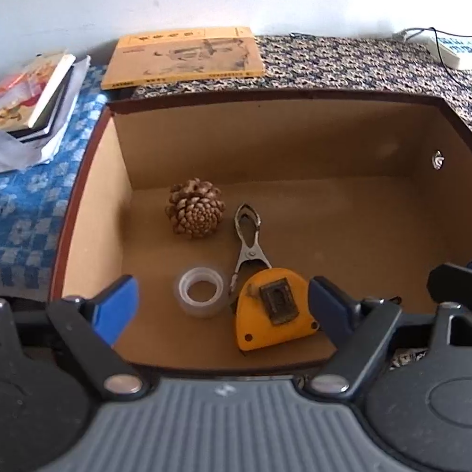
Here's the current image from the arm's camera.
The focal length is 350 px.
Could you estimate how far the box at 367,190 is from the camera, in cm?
About 36 cm.
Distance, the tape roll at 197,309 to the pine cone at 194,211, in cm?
About 8 cm.
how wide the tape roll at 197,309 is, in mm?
About 38 mm.
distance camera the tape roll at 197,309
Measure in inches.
About 10 in.
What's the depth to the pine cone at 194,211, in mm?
About 291 mm.
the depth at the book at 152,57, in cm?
About 55 cm.
